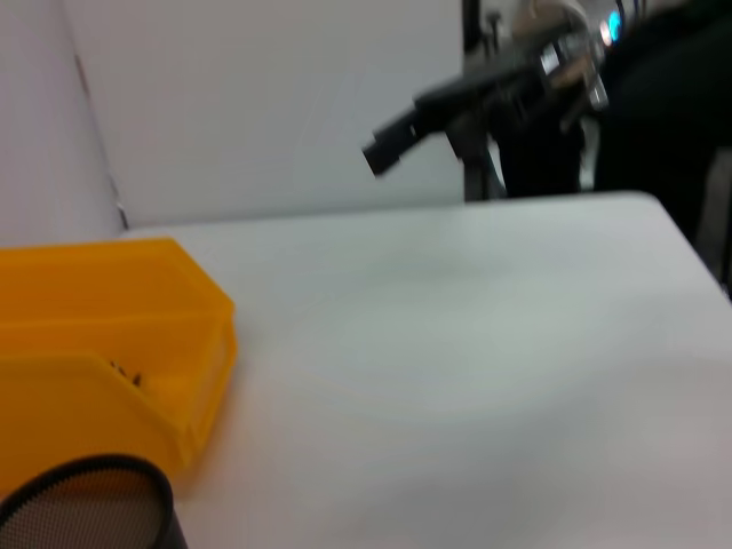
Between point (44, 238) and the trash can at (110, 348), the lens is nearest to the trash can at (110, 348).
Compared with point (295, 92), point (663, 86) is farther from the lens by 32 cm.
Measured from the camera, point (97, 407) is 40 cm away.
